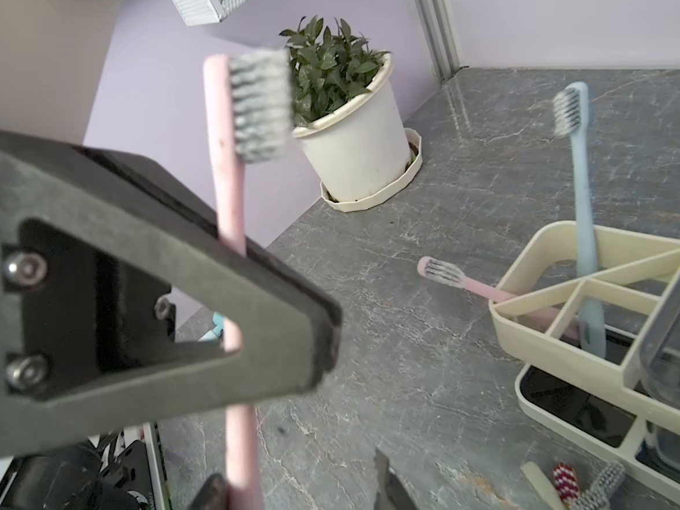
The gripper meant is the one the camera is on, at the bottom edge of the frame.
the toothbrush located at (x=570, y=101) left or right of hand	right
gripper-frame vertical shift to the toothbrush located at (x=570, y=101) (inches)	up by 3.0
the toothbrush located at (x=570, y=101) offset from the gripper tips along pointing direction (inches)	5.8
